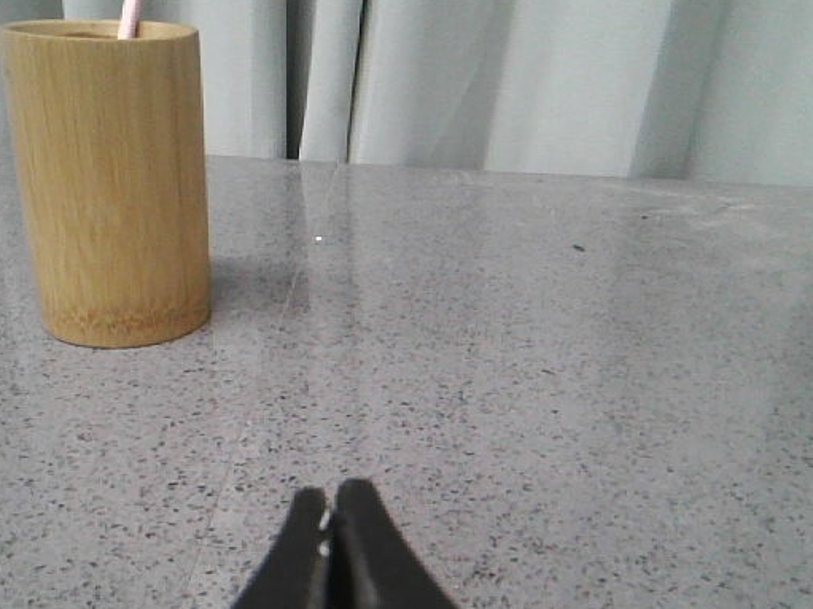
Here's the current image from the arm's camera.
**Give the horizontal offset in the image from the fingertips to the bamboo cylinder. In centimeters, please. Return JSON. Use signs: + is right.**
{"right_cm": -9.0}

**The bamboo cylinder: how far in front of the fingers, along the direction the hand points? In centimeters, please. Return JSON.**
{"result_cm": 20.9}

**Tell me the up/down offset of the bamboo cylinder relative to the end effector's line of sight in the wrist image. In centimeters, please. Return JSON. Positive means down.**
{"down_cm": -1.7}

